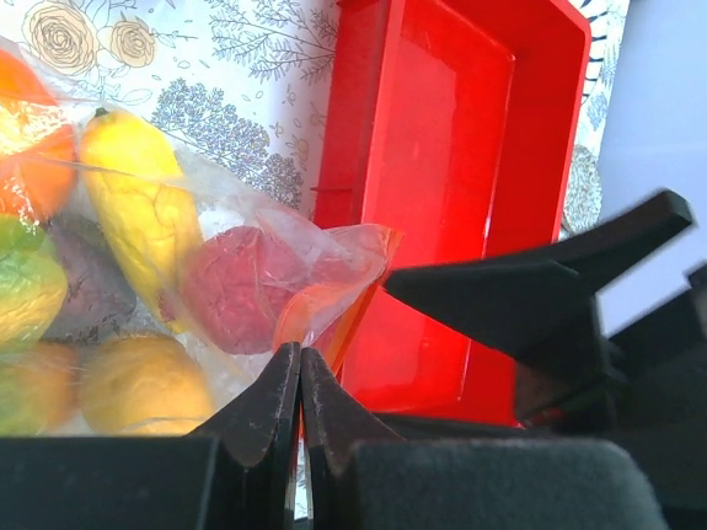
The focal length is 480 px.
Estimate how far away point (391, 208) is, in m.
0.451
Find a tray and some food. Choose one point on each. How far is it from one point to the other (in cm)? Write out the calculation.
Tray: at (456, 92), depth ≈ 48.2 cm
Food: at (143, 386), depth ≈ 24.4 cm
Gap across the image ≈ 34.5 cm
Depth gap = 48.2 - 24.4 = 23.8 cm
Distance = √(gap across the image² + depth gap²) = √(34.5² + 23.8²) = 41.9 cm
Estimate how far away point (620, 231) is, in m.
0.190
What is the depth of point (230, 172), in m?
0.344
